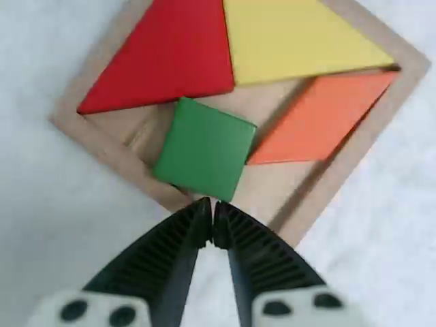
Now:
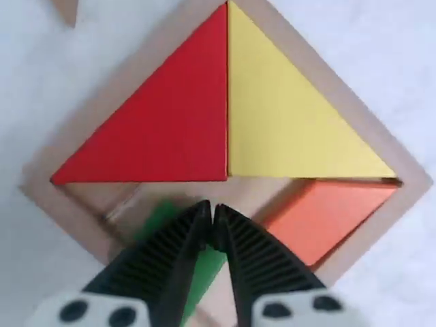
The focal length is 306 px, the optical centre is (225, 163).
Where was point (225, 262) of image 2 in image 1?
[244, 171]
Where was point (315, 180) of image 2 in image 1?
[317, 78]
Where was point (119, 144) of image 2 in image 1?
[132, 70]
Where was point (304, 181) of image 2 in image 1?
[307, 82]
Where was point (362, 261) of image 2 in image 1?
[376, 156]
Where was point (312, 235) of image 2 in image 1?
[321, 130]
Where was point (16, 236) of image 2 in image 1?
[53, 172]
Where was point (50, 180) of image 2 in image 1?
[77, 112]
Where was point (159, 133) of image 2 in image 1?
[166, 54]
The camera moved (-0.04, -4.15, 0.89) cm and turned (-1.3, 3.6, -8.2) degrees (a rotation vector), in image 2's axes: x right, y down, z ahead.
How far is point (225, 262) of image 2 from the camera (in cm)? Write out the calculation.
Same point in image 1: (244, 171)
Lens distortion: small
With the camera's turn undone = (244, 171) rotated by (1.3, -3.6, 8.2) degrees = (224, 165)
Disparity in y = 165 - 262 = -97 px
Pixels from centre = 165 - 163 = 2 px
Depth = (focal length * move down - pixels from centre * move ahead) / disparity = (306 * (-4.15) - 2 * 0.89) / (-97) = (-1269.9 - 1.78) / (-97) = -1271.68 / (-97) = 13.1 cm
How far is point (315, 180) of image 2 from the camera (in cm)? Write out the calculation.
Same point in image 1: (317, 78)
Lens distortion: small
With the camera's turn undone = (317, 78) rotated by (1.3, -3.6, 8.2) degrees = (308, 85)
Disparity in y = 85 - 180 = -95 px
Pixels from centre = 85 - 163 = -78 px
Depth = (focal length * move down - pixels from centre * move ahead) / disparity = (306 * (-4.15) - (-78) * 0.89) / (-95) = (-1269.9 - (-69.42)) / (-95) = -1200.48 / (-95) = 12.6 cm
